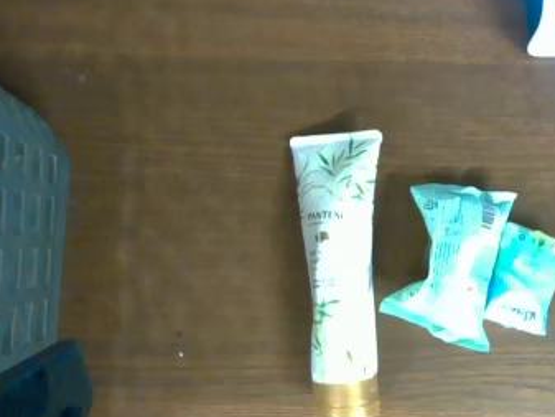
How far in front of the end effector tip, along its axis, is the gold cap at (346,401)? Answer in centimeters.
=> 19.9cm
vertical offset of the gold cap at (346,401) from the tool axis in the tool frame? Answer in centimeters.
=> 23.6cm down
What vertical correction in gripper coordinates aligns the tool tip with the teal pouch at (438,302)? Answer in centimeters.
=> 17.7cm down
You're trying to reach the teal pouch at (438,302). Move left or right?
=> right
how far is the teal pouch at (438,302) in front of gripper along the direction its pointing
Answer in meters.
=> 0.235m
